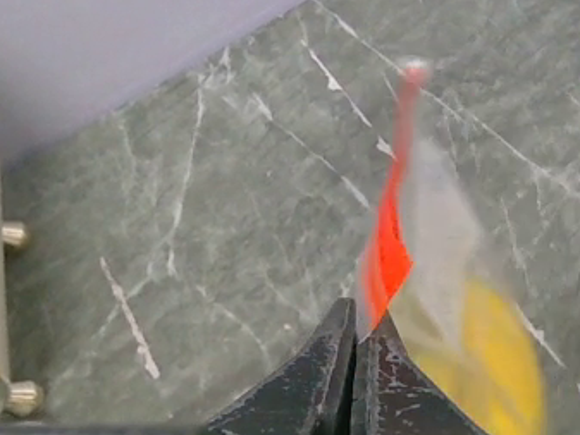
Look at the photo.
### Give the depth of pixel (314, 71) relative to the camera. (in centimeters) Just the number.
55.6

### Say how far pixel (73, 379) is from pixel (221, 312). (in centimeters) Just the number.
11.0

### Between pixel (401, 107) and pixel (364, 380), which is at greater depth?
pixel (401, 107)

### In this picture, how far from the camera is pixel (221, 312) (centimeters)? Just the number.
48.1

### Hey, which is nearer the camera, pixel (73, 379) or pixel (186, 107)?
pixel (73, 379)

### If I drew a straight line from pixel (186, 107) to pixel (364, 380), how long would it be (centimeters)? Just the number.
48.9

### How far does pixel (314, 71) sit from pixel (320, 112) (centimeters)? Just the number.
4.2

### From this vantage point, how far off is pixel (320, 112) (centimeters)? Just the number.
53.6

